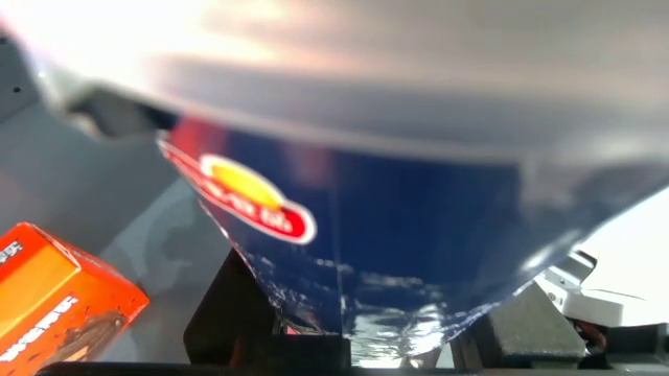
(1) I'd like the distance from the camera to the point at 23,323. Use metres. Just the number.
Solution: 0.150
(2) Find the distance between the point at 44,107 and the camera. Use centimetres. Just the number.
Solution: 30.8
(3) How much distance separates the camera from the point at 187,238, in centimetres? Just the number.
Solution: 27.5
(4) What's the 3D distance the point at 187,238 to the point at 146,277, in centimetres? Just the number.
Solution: 4.0
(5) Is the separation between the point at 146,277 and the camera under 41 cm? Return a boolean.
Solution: True
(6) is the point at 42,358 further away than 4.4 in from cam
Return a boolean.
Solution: True
